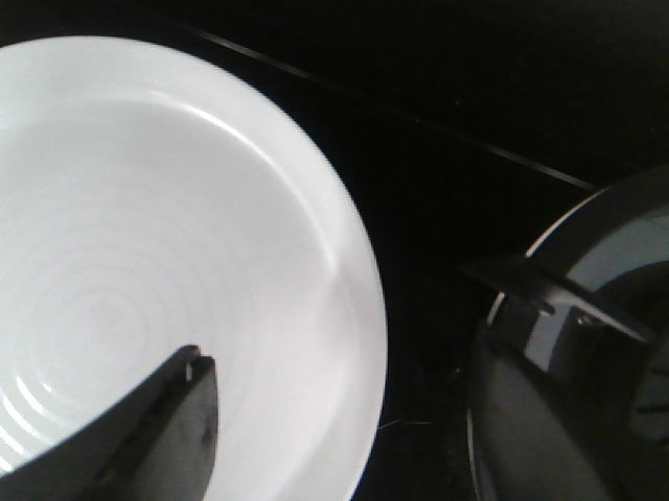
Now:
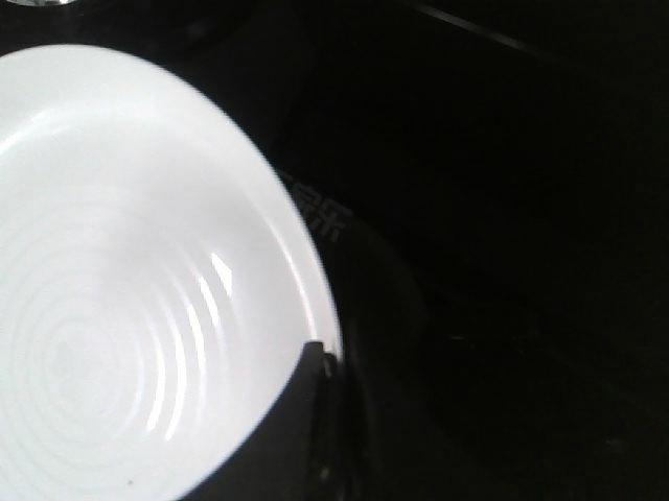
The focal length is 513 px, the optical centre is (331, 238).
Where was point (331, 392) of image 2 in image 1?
on the gripper
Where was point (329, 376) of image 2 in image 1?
on the gripper
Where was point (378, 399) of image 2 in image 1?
on the gripper
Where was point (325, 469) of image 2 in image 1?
on the gripper
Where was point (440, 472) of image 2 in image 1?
on the gripper
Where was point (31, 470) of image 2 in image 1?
out of view
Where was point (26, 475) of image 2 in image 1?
out of view
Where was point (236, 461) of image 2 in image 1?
on the gripper
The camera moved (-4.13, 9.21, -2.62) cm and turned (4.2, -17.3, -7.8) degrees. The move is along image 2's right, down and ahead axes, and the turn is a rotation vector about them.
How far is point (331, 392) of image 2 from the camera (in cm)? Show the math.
In image 1: it moves with the camera, so can't triangulate
Estimated depth ≈ 8.9 cm
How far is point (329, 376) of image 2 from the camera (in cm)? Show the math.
In image 1: it moves with the camera, so can't triangulate
Estimated depth ≈ 9.5 cm
